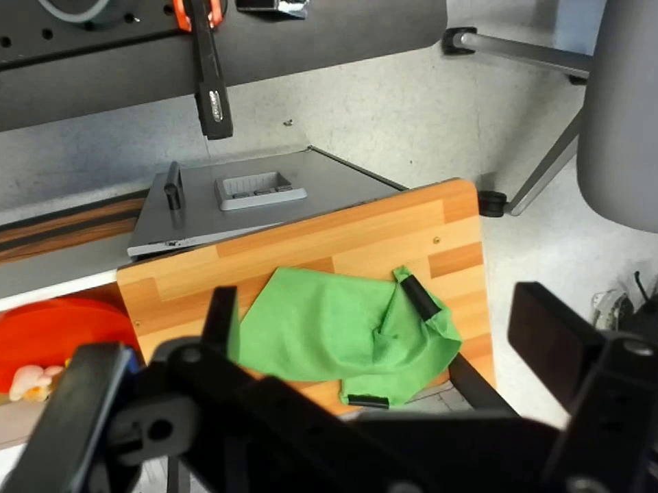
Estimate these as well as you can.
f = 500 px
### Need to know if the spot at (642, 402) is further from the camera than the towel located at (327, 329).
No.

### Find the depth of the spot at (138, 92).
The camera is 33.1 centimeters from the spot at (138, 92).

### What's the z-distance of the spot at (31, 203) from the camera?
Roughly 98.3 centimeters from the viewpoint.

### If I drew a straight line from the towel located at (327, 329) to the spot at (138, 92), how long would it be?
That's roughly 31.3 centimeters.

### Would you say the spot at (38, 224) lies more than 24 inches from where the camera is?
Yes.

